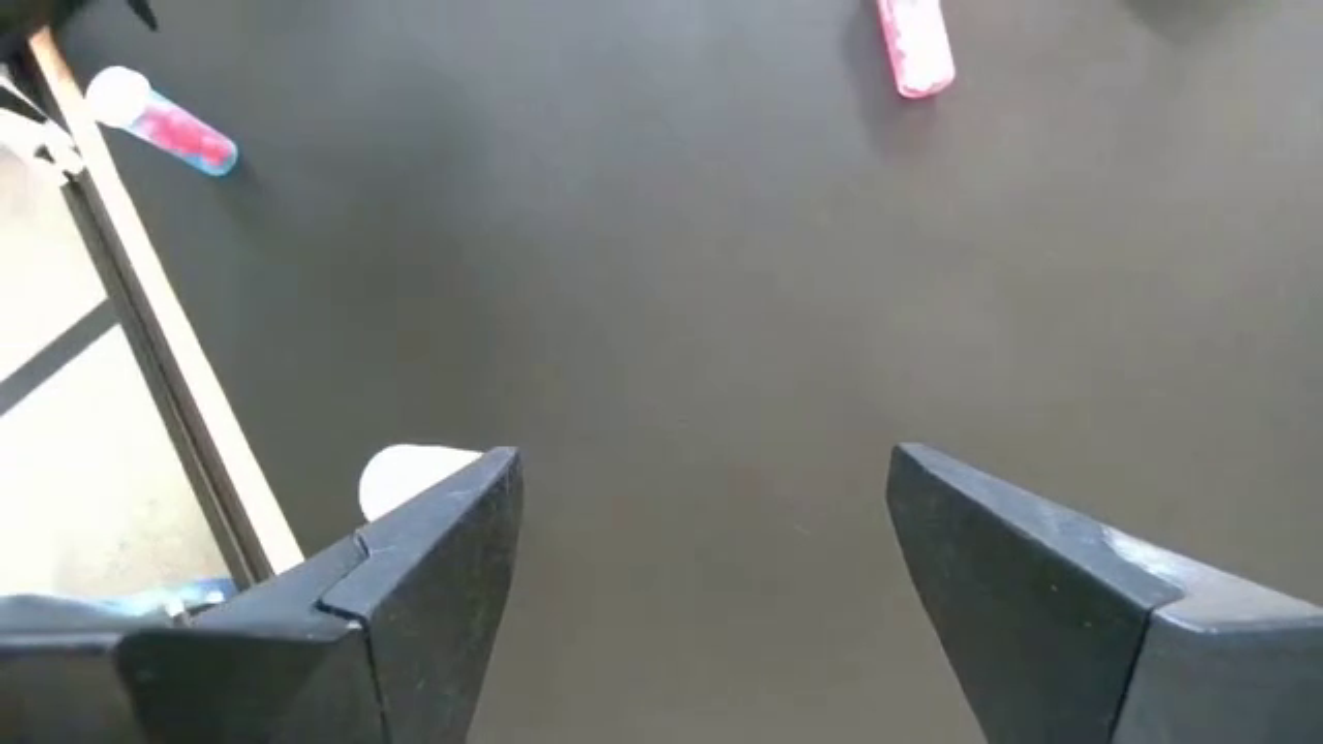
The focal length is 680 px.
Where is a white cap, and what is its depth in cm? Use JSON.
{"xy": [120, 89], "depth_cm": 30.6}
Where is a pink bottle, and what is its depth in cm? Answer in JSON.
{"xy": [931, 71], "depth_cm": 27.5}
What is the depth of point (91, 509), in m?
1.352
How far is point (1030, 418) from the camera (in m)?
0.257
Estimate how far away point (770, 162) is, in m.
0.299
